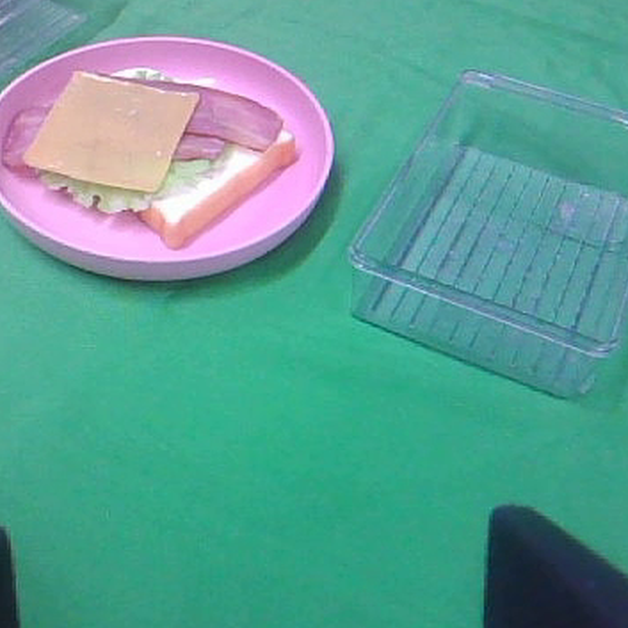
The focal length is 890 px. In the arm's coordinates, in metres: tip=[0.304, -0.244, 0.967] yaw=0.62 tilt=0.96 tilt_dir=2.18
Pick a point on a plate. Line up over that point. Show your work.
Plate: at (283, 193)
Where the gripper would land: below the picture
Error right in the picture ≈ 0.041 m
Error up in the picture ≈ 0.321 m
Picture right, in the arm's axes = (cos(yaw), sin(yaw)) = (cos(0.62), sin(0.62)) = (0.814, 0.581)
Picture up, in the arm's axes = (-sin(yaw), cos(yaw)) = (-0.581, 0.814)
Move = error right * picture right + error up * picture up = 0.041 * (0.814, 0.581) + 0.321 * (-0.581, 0.814) = (-0.153, 0.285) m
Goal = tip + move = (0.304, -0.244) + (-0.153, 0.285) = (0.151, 0.041) m
Distance to move = sqrt((-0.153)^2 + 0.285^2) = 0.323 m
Lined up already (within 0.02 m)? 0.323 >= 0.02, so no
